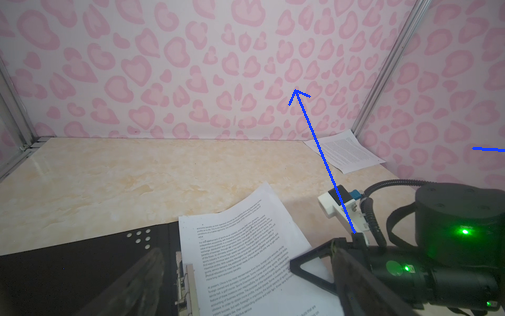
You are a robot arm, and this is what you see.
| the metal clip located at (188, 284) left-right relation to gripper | Left |
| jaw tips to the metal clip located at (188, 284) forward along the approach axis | 89 mm |
